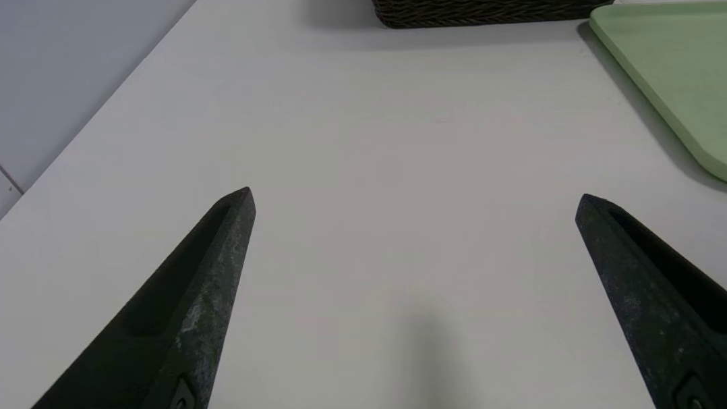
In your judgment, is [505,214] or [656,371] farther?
[505,214]

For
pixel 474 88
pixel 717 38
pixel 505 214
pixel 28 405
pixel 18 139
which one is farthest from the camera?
pixel 717 38

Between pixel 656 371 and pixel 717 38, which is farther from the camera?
pixel 717 38

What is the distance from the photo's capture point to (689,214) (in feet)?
0.757

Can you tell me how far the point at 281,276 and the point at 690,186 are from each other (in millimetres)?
240

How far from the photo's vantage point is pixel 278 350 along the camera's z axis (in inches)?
7.51

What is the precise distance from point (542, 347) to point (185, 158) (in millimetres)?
250

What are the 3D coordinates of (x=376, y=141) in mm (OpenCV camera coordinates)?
(9, -43, 301)

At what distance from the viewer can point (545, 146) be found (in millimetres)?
284

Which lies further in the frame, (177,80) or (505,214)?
(177,80)

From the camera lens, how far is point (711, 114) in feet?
0.959

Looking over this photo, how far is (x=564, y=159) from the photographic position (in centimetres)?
27.3

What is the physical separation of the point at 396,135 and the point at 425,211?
0.079 meters

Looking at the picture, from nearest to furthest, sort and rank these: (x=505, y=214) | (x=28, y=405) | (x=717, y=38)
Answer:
(x=28, y=405) < (x=505, y=214) < (x=717, y=38)

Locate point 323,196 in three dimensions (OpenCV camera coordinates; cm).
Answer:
(-2.4, -0.5, 26.4)

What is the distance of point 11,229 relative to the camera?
26.3 centimetres

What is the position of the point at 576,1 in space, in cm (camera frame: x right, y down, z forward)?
(20.6, -19.5, 41.4)

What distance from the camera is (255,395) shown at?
177 mm

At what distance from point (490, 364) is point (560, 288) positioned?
55 millimetres

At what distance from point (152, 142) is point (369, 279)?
0.205 metres

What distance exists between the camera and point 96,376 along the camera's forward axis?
67 millimetres

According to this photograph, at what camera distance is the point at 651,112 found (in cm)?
30.6

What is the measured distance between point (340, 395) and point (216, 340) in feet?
0.318
